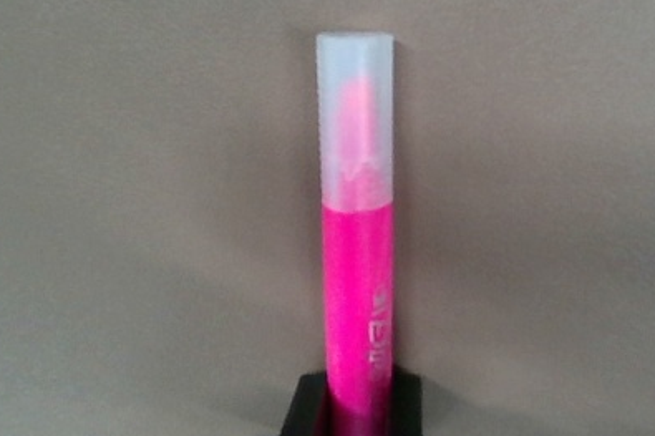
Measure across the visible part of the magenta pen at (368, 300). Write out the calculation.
True size ≈ 1.5 cm
Opposite edges: (324, 300), (393, 300)
Size in pixels = 393 - 324 = 69 px
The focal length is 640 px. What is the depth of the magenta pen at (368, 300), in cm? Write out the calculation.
Depth = focal length × true size / size in pixels = 640 × 1.5 / 69 = 13.9 cm
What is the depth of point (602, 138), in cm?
13.4
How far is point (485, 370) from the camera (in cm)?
15.3
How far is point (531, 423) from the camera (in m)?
0.16
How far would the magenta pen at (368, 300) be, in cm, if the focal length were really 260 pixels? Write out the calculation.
Depth = focal length × true size / size in pixels = 260 × 1.5 / 69 = 5.7 cm
